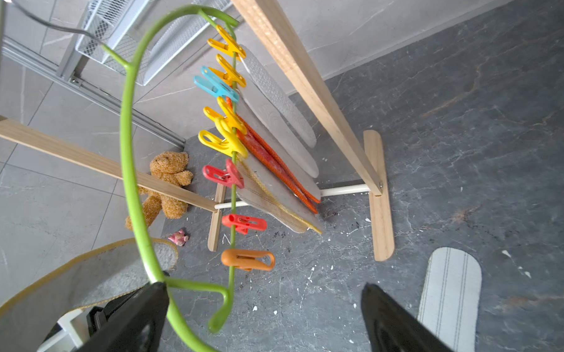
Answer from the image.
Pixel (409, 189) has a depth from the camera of 14.4 inches.
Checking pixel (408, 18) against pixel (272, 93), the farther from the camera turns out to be pixel (408, 18).
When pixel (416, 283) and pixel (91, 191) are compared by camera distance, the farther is pixel (91, 191).
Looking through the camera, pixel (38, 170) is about 21.3 inches away.
